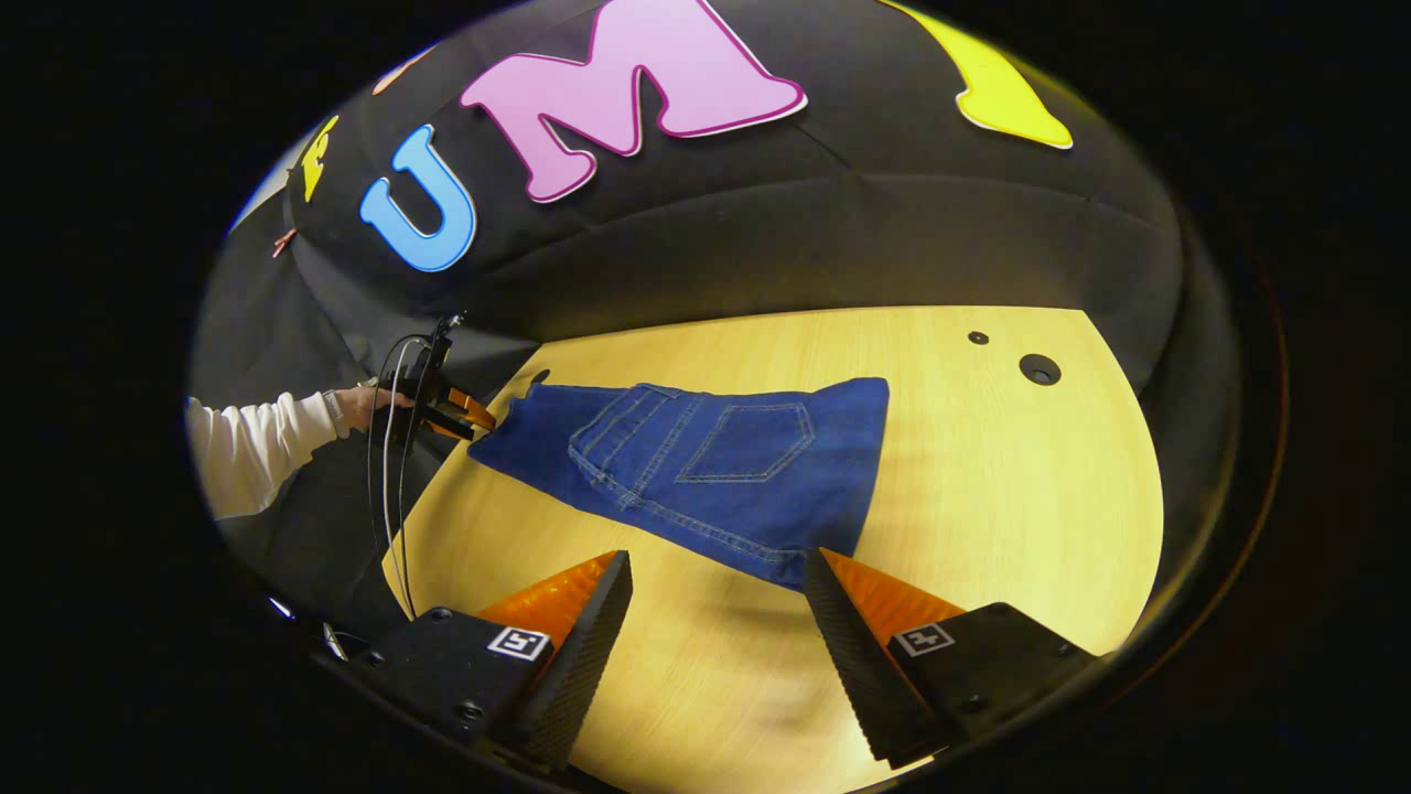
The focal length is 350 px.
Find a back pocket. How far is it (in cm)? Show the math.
Position in the image: (762, 433)
Edges: (700, 446), (812, 440)
Size in the image = sqrt((812 - 700)**2 + (446 - 440)**2) = 112 px
Real size ~ 11.3 cm
Distance = focal length * real size / size in the image = 350 * 11.3 / 112 = 35.3 cm
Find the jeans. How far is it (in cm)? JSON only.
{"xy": [736, 472], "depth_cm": 32.4}
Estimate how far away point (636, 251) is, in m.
0.468
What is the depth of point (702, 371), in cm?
50.1
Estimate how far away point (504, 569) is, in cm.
36.7
